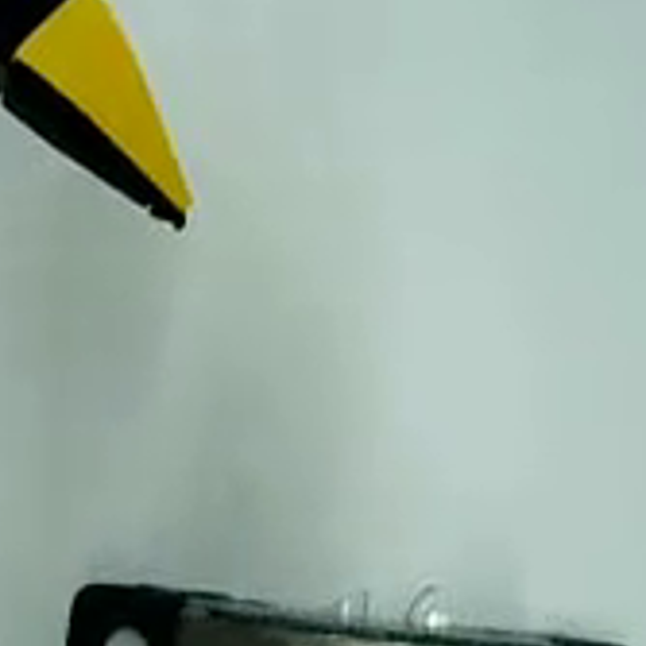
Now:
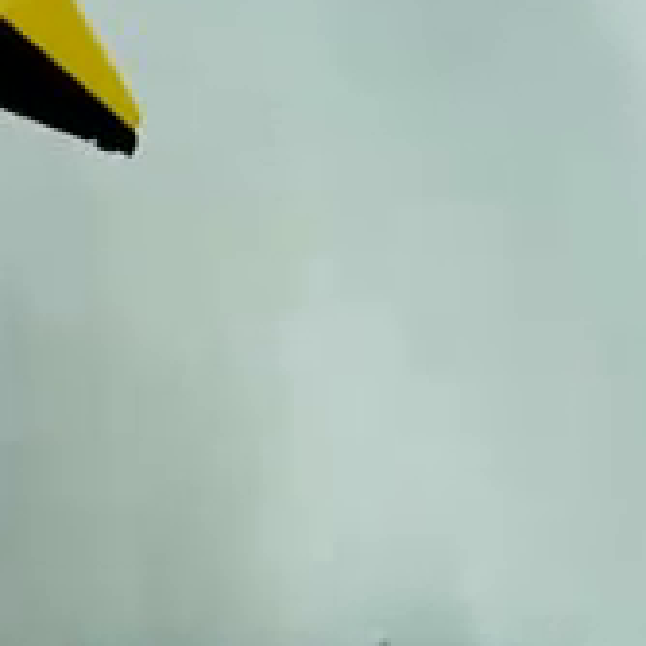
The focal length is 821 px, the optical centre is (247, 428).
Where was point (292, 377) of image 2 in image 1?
[375, 282]
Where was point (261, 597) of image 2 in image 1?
[308, 524]
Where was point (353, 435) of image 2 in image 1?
[433, 358]
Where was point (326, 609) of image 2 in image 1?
[372, 552]
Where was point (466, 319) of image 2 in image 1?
[574, 241]
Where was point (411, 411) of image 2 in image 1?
[499, 340]
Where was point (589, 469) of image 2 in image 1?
out of view
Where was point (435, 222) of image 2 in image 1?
[556, 124]
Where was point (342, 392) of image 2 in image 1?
[427, 307]
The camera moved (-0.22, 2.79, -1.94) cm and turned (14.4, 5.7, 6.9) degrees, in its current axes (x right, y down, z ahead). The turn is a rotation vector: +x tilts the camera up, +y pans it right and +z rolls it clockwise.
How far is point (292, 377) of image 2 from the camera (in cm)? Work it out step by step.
Same point in image 1: (375, 282)
Lens distortion: small
With the camera's turn undone = (375, 282) rotated by (-14.4, -5.7, -6.9) degrees = (285, 481)
Parallax in y = 481 − 377 = 104 px
Pixels from centre = 481 − 428 = 53 px
Depth = (focal length × move down − pixels from centre × move ahead) / parallax = (821 × 2.79 − 53 × (-1.94)) / 104 = (2290.59 − (-102.82)) / 104 = 2393.41 / 104 = 23.0 cm
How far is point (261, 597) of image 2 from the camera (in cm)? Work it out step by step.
Same point in image 1: (308, 524)
Lens distortion: small
With the camera's turn undone = (308, 524) rotated by (-14.4, -5.7, -6.9) degrees = (252, 740)
Parallax in y = 740 − 597 = 143 px
Pixels from centre = 740 − 428 = 312 px
Depth = (focal length × move down − pixels from centre × move ahead) / parallax = (821 × 2.79 − 312 × (-1.94)) / 143 = (2290.59 − (-605.28)) / 143 = 2895.87 / 143 = 20.3 cm
